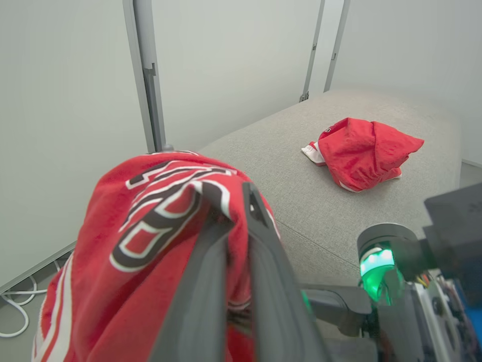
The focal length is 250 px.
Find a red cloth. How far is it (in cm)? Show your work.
Position in the image: (365, 147)
Opposite edges: (350, 190), (378, 122)
Apparent size = √((378 - 350)² + (190 - 122)²) = 74 px
Actual size ≈ 12.9 cm
Distance = focal length · actual size / apparent size = 250 · 12.9 / 74 = 43.6 cm
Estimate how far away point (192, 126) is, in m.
0.899
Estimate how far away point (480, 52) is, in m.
0.984
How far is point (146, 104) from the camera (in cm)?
71.3
